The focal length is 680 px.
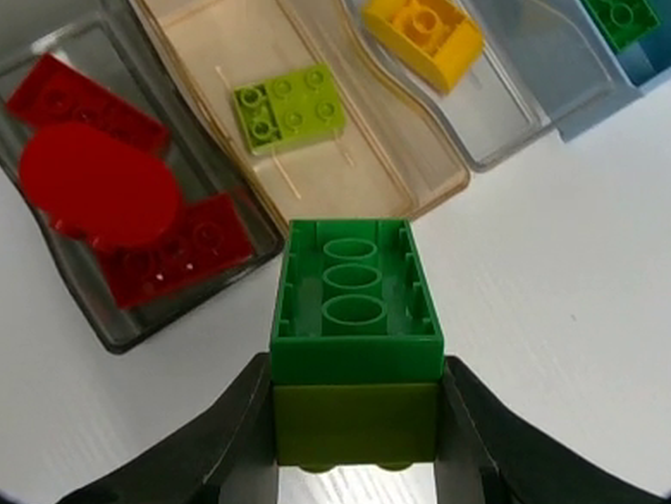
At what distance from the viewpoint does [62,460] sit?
0.310 m

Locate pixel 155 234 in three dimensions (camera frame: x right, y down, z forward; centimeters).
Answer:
(-7.1, -0.7, 27.2)

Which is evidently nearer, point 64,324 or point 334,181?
point 64,324

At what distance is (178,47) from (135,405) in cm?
17.6

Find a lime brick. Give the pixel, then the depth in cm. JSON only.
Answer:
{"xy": [286, 109], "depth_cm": 32.4}

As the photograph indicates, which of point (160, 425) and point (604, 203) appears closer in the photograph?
point (160, 425)

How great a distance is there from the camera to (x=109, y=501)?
7.4 cm

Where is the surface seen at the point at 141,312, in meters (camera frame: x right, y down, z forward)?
(-0.084, 0.026, 0.299)

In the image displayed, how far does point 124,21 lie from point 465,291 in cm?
21.5

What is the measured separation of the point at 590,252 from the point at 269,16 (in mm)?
209

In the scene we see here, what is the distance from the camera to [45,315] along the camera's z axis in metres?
0.319

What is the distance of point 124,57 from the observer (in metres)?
0.339

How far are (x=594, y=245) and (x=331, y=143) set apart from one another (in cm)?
15.0

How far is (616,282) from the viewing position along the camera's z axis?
355 mm

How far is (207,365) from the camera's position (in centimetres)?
32.4

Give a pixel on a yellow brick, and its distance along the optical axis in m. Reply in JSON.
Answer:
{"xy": [422, 24], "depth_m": 0.347}

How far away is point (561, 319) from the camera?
0.349 metres

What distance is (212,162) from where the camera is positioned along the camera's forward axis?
1.073ft
